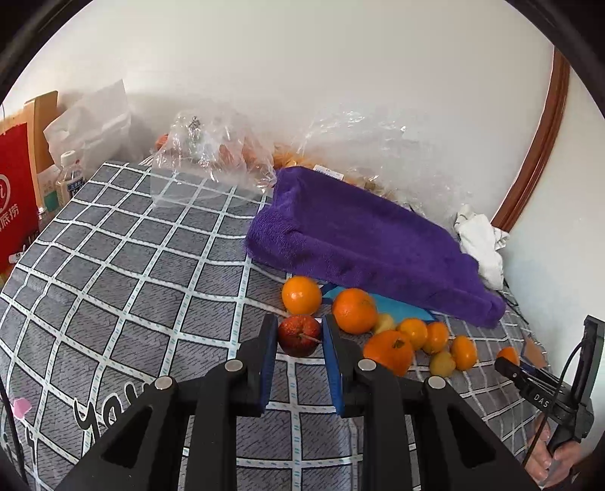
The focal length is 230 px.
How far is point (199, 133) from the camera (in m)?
0.286
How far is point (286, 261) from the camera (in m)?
0.214
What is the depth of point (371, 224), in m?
0.364
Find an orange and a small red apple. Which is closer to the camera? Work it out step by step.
Orange: at (354, 307), depth ≈ 18.1 cm
Small red apple: at (299, 333), depth ≈ 11.1 cm
Comparison: 11.1 < 18.1
Closer to the camera: small red apple
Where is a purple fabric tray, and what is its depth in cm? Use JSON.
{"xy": [326, 229], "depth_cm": 29.6}
